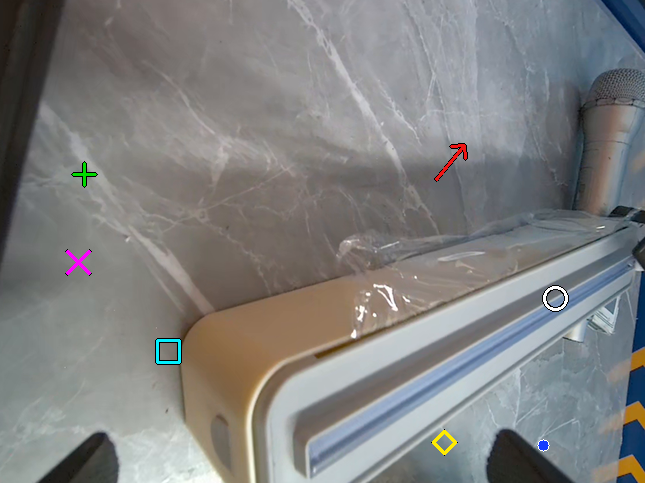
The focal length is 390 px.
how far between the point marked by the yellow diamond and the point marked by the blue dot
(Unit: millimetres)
Approx. 195 millimeters.
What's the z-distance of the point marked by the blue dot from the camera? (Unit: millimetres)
Approx. 408 millimeters.
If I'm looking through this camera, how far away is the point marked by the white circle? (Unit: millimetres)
Approx. 220 millimeters.
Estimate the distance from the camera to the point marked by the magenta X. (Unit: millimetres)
Approx. 126 millimeters.
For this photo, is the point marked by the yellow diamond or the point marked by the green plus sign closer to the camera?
The point marked by the green plus sign.
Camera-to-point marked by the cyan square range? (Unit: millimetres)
Approx. 149 millimeters.
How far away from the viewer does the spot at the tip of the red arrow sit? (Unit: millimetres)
Approx. 265 millimeters.
